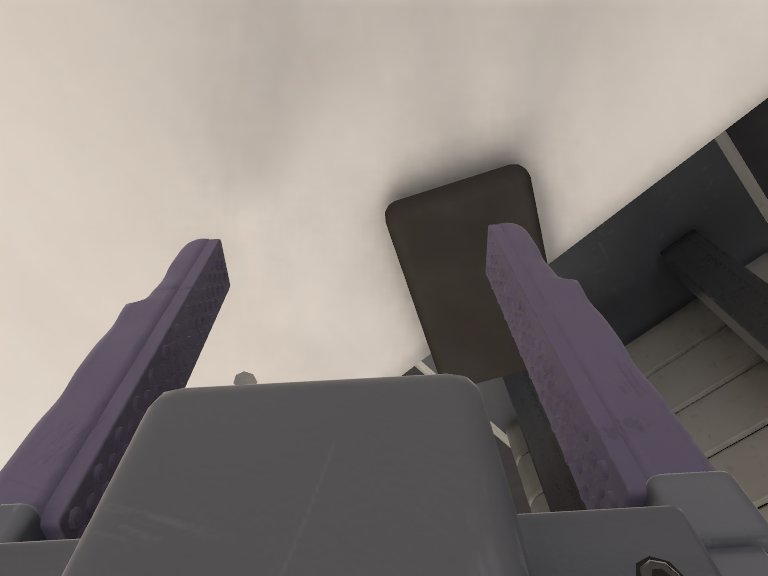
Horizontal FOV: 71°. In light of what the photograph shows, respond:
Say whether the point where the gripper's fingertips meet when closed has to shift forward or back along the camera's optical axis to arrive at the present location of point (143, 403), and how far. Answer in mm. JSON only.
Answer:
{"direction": "back", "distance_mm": 63}

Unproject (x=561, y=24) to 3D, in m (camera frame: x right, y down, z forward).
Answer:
(0.056, -0.083, 0.169)

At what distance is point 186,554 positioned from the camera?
35mm

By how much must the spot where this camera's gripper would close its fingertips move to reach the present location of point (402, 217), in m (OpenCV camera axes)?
(0.015, -0.014, 0.016)

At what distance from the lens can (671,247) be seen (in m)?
0.783

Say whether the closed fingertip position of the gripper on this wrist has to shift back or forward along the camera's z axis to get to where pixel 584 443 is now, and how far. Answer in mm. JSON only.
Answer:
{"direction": "back", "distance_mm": 75}

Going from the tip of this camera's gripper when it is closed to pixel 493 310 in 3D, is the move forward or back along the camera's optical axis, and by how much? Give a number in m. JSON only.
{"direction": "forward", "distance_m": 0.035}

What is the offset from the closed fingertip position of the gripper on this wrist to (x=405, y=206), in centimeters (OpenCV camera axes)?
(1.6, -1.8, 1.7)

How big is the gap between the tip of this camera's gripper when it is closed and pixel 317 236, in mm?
38

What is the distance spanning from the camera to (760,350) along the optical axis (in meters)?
0.629

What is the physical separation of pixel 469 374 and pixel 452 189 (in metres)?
0.078

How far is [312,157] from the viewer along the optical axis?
187 mm

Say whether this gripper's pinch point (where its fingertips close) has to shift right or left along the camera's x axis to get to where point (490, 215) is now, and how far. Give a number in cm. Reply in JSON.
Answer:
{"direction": "right", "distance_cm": 4.5}

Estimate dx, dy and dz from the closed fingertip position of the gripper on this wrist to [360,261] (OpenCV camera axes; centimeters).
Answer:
(0.0, 0.0, 3.9)

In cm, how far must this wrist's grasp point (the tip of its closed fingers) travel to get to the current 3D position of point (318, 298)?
5.2

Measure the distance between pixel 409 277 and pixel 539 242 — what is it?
4.8cm

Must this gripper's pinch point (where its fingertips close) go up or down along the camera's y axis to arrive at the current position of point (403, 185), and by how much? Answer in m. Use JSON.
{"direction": "up", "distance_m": 0.027}

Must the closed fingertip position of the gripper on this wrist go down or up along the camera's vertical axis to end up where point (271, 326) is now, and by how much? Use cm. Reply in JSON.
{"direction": "down", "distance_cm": 2.6}

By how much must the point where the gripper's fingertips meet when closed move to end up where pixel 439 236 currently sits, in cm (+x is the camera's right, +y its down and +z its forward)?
(2.8, -0.8, 2.0)

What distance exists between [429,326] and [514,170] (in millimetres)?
66
